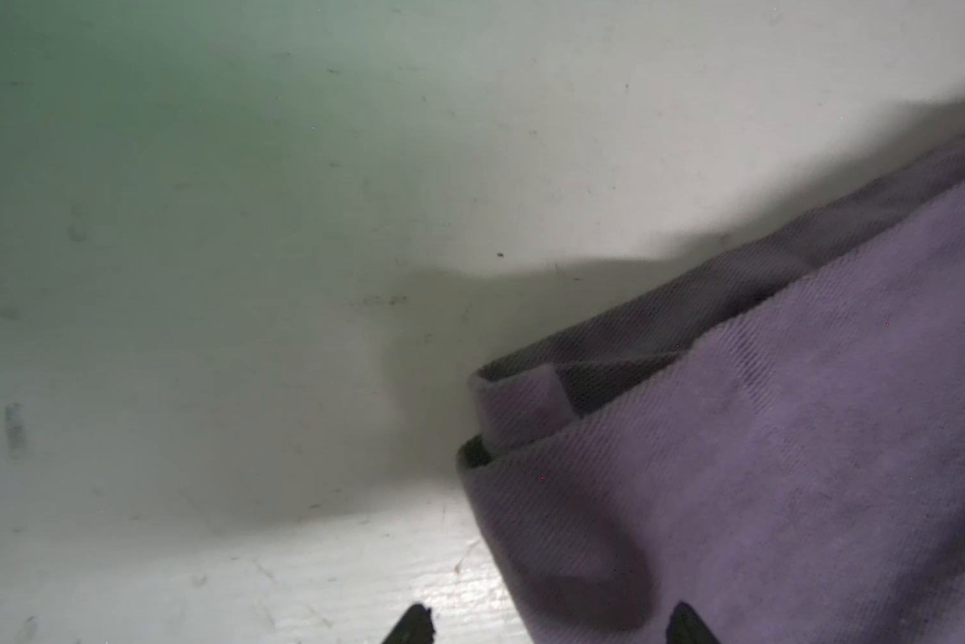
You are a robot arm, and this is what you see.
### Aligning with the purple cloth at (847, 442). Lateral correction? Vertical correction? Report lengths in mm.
Shift 94 millimeters to the right and 11 millimeters up.

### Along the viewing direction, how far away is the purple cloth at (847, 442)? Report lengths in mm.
Estimated at 134 millimeters.

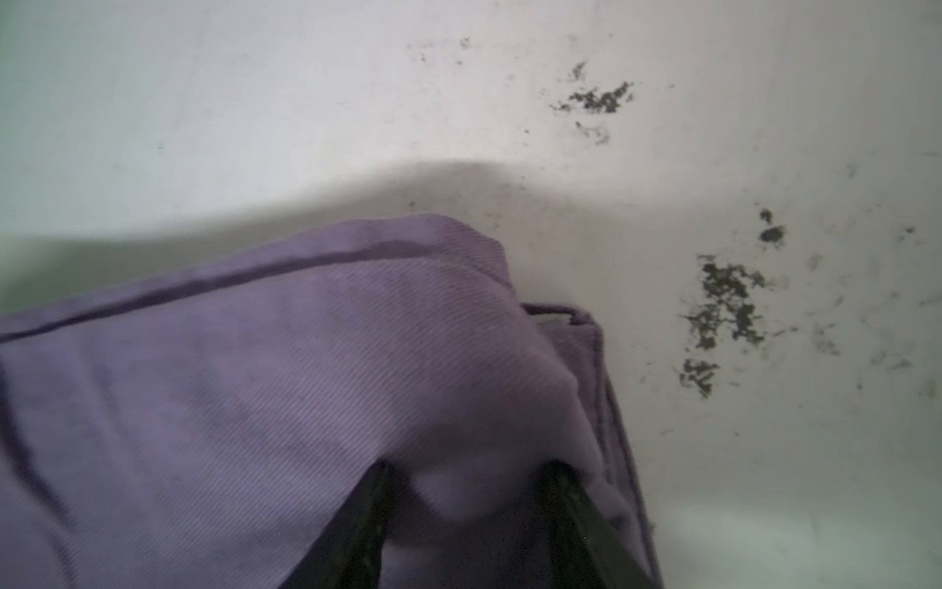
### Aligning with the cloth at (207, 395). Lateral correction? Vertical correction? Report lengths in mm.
Shift 79 millimeters to the left and 17 millimeters up.

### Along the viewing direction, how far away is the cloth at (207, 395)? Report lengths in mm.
Estimated at 100 millimeters.

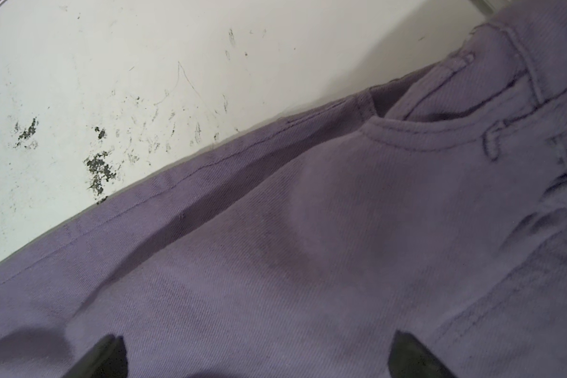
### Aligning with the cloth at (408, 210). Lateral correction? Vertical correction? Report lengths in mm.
Shift 69 millimeters to the right and 5 millimeters up.

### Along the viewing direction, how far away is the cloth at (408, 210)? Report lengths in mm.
Estimated at 150 millimeters.

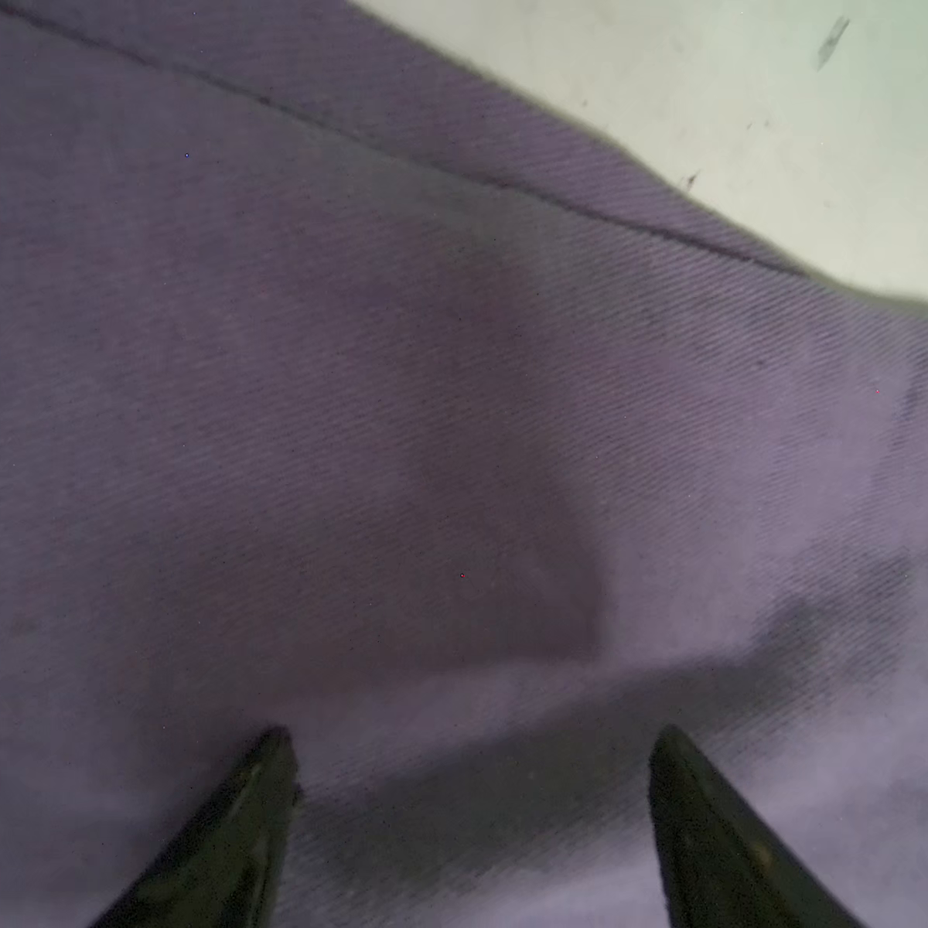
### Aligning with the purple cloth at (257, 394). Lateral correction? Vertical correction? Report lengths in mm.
Shift 33 millimeters to the left and 59 millimeters up.

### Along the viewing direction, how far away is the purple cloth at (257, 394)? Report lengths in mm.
Estimated at 82 millimeters.

